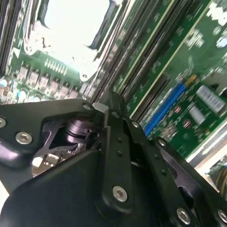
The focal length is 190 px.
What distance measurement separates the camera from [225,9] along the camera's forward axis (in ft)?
0.506

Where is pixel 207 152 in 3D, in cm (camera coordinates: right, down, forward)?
(6.8, 2.8, 13.9)

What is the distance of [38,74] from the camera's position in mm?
177

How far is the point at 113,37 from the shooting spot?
0.160 m

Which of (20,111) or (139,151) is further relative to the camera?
(139,151)

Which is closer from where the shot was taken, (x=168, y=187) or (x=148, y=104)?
(x=168, y=187)

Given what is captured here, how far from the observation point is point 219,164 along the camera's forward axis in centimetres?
24.0

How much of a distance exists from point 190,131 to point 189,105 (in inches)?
0.99

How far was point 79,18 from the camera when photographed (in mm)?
148

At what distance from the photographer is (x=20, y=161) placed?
0.066 metres

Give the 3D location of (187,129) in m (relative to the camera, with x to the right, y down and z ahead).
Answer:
(0.058, 0.012, 0.151)

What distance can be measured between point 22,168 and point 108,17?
131 mm

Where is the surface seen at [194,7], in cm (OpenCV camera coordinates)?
(6.1, -8.0, 14.3)

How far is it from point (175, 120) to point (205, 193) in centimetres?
8.4

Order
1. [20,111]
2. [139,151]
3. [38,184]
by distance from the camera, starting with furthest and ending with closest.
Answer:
[139,151]
[20,111]
[38,184]

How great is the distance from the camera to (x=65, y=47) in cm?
16.1

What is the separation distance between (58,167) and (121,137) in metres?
0.038

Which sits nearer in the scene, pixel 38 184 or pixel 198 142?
pixel 38 184

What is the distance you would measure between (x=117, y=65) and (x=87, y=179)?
12.6 centimetres

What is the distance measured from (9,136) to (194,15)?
14.3 centimetres

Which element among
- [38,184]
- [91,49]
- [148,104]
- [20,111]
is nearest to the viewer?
[38,184]

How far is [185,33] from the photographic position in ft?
0.453

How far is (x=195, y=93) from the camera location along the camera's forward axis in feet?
0.524
